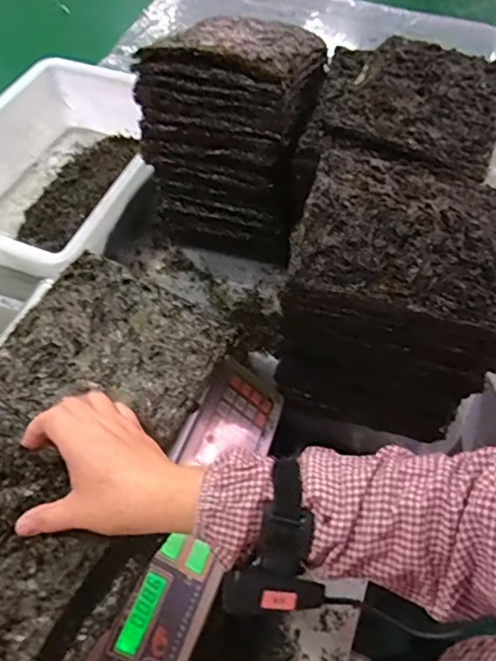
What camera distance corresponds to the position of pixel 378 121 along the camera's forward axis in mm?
601

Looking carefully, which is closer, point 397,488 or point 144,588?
point 397,488

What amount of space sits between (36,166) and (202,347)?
54.5 cm

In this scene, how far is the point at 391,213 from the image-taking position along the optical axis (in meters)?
0.488

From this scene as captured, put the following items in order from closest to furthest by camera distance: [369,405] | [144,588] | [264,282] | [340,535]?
[340,535] < [144,588] < [369,405] < [264,282]

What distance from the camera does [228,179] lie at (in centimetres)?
69.0

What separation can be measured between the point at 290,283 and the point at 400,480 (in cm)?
18.5

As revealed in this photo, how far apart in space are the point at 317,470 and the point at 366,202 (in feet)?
0.769

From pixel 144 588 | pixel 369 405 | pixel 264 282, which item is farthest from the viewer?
pixel 264 282

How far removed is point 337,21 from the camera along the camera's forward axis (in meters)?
1.296

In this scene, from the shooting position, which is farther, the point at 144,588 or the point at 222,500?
the point at 144,588

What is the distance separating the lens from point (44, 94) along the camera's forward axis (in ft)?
2.953

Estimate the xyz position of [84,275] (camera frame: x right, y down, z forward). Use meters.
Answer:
(-0.173, -0.059, 0.592)

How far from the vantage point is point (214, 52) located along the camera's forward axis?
1.896 feet

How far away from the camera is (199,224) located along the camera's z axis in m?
0.761

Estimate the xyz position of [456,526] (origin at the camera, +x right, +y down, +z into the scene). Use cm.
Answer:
(13.6, 12.7, 37.0)

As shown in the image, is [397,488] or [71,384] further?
[71,384]

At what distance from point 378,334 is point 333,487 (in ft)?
0.526

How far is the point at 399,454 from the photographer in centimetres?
41.8

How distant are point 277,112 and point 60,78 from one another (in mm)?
475

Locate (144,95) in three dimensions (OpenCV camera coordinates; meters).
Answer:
(-0.119, -0.273, 0.639)

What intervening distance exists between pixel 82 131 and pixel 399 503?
2.677ft

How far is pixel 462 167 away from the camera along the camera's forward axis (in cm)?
55.9
